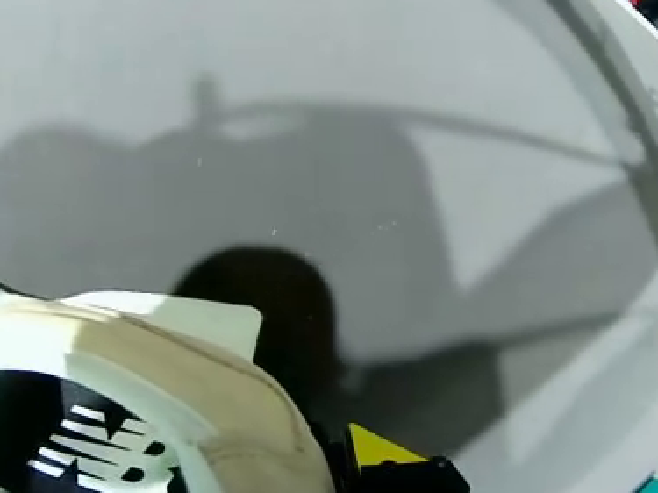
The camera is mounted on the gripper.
Between the point at x=522, y=207 and the point at x=55, y=127, the lens is nearest to the point at x=55, y=127.
The point at x=121, y=285 lies at roughly 13.6 centimetres from the camera.
The estimated depth of the point at x=341, y=237 from the camera is 16.3 centimetres.
The point at x=255, y=158 is at a depth of 15.4 centimetres.
The point at x=279, y=253 lies at roughly 15.5 centimetres from the camera.
From where the picture was taken, the point at x=228, y=18 is about 15.3 centimetres away.
